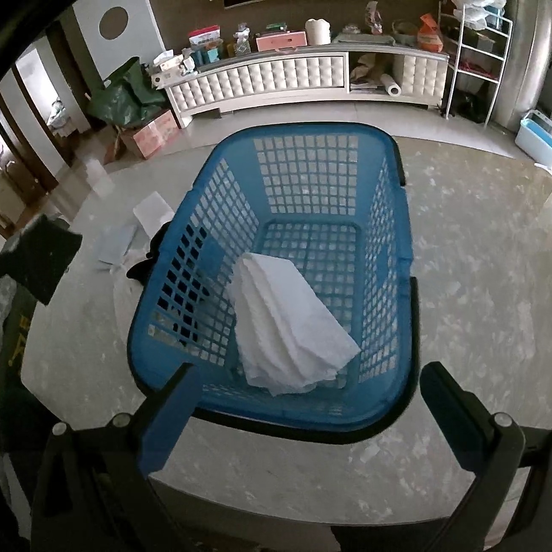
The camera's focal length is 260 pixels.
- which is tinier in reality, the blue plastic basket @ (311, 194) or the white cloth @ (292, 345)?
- the white cloth
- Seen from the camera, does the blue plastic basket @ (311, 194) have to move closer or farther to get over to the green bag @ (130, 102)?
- farther
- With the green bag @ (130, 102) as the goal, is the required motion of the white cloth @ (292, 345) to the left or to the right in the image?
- left
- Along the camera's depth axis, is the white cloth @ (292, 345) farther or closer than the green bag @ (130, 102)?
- closer
